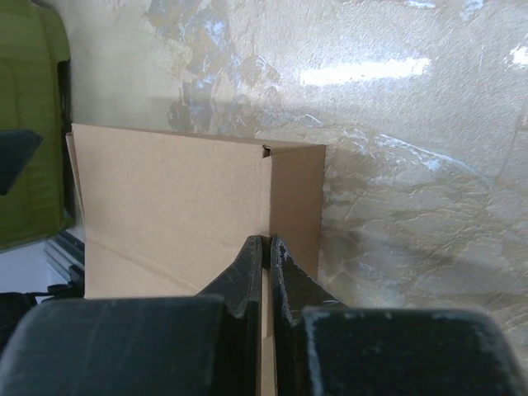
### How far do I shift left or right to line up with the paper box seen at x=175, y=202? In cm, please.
Maybe 5cm to the left.

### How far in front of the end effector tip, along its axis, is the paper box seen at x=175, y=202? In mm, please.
That'd be 32mm.

